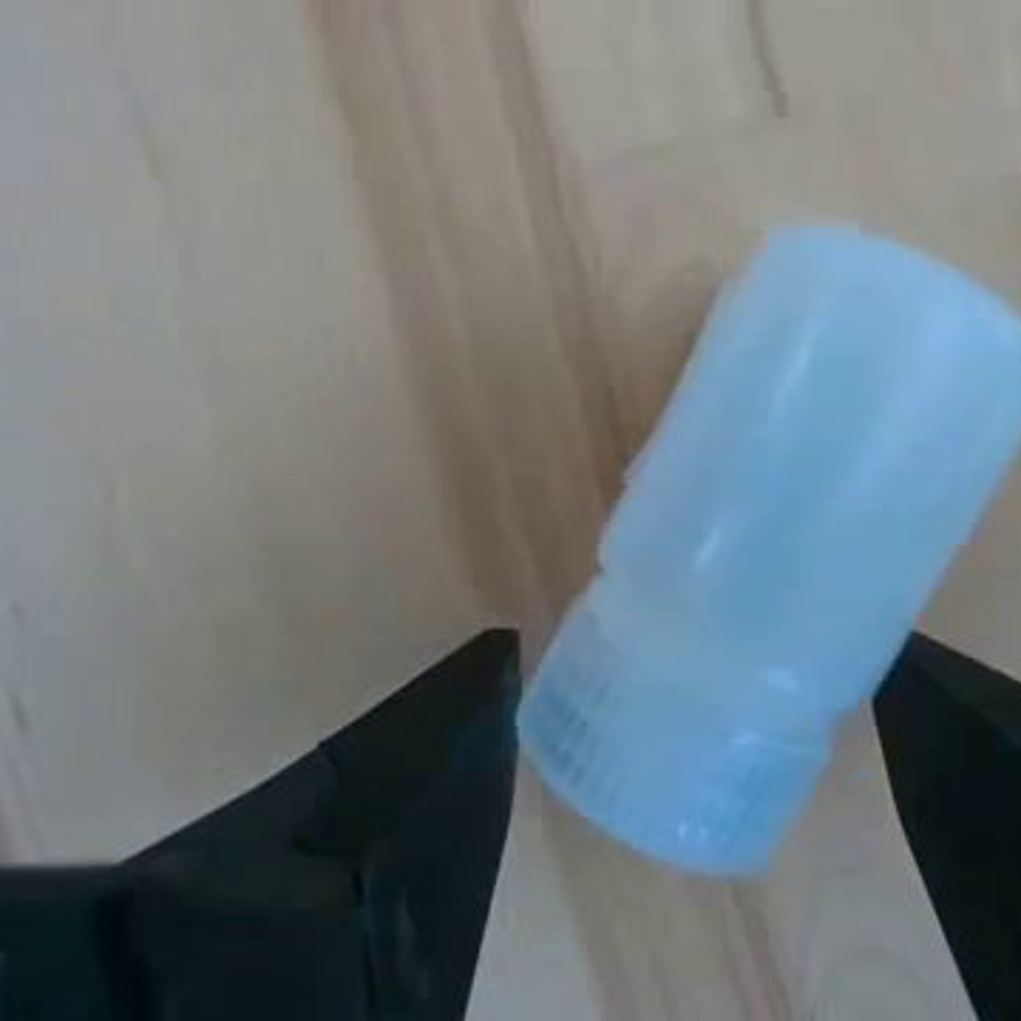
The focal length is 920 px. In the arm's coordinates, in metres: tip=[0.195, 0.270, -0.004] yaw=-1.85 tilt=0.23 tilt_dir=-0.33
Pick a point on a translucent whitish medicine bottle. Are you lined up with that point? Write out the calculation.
Translucent whitish medicine bottle: at (789, 526)
Going straight down, the gripper lands at: (716, 663)
Gap right in the picture ≈ 0.005 m
Gap up in the picture ≈ 0.019 m
Picture right, in the arm's axes = (cos(yaw), sin(yaw)) = (cos(-1.85), sin(-1.85)) = (-0.276, -0.961)
Picture up, in the arm's axes = (-sin(yaw), cos(yaw)) = (0.961, -0.276)
Move = gap right × picture right + gap up × picture up = 0.005 × (-0.276, -0.961) + 0.019 × (0.961, -0.276) = (0.017, -0.010) m
Target = tip + move = (0.195, 0.270) + (0.017, -0.010) = (0.212, 0.260) m
Distance to move = √(0.017² + (-0.010)²) = 0.01972 m
Lined up (within 0.02 m)? 0.01972 < 0.02, so yes
